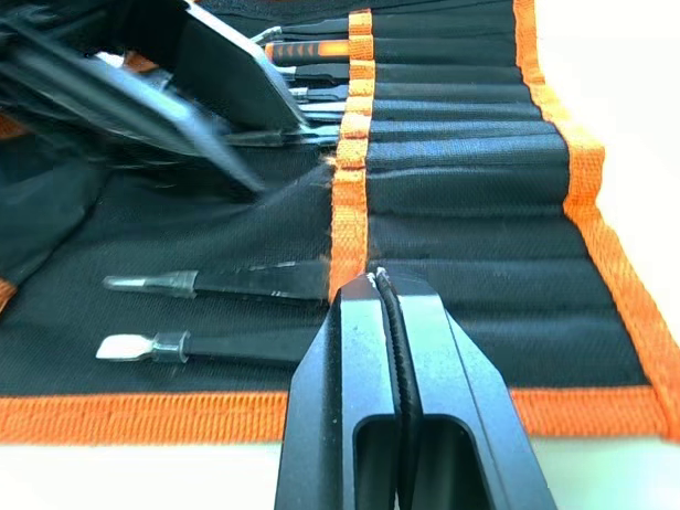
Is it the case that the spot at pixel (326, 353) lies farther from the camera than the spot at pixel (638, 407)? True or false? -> false
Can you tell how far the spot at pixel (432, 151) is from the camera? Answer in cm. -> approx. 14 cm
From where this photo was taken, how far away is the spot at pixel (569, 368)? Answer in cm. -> approx. 10 cm
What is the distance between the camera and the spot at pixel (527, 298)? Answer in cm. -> approx. 11 cm
